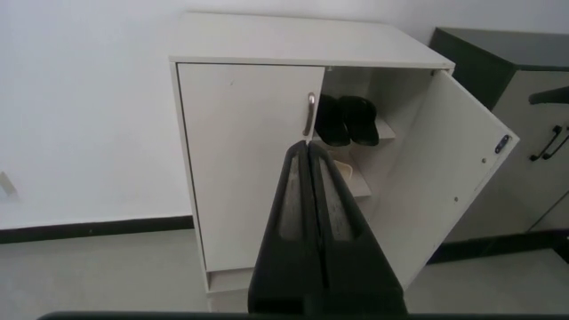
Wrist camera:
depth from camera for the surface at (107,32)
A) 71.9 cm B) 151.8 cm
A
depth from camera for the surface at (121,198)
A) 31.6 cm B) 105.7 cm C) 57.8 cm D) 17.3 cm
B
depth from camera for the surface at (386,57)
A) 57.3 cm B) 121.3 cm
A
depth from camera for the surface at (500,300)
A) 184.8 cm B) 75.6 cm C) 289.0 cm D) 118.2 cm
D
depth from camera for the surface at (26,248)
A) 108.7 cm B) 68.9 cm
A
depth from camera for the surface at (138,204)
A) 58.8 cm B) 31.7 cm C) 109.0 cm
C
